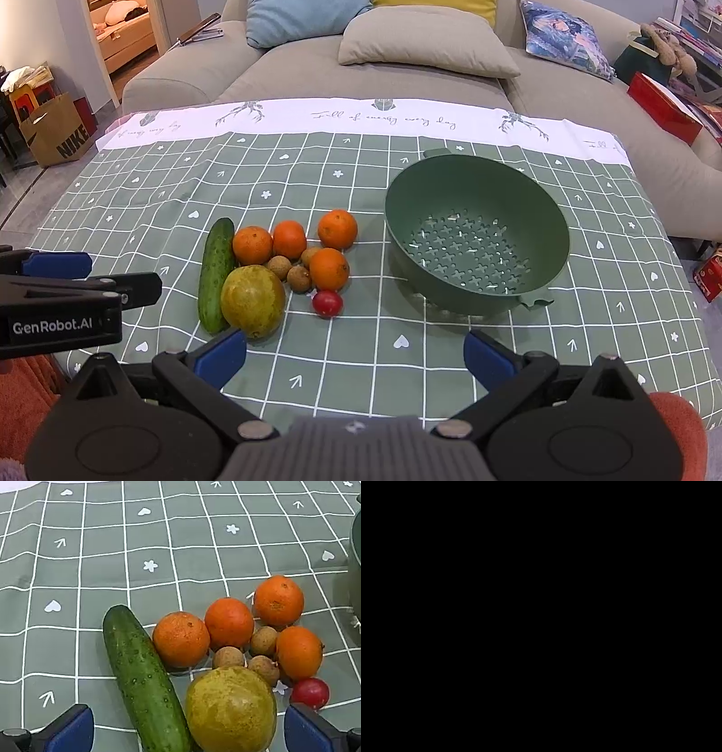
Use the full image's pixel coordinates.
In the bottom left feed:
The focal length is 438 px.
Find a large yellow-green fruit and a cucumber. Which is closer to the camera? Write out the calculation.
Large yellow-green fruit: at (231, 715), depth ~ 27.3 cm
Cucumber: at (146, 685), depth ~ 31.0 cm
Comparison: 27.3 < 31.0
Closer to the camera: large yellow-green fruit
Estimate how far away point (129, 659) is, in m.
0.325
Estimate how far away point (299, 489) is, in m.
0.544
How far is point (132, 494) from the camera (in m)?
0.524
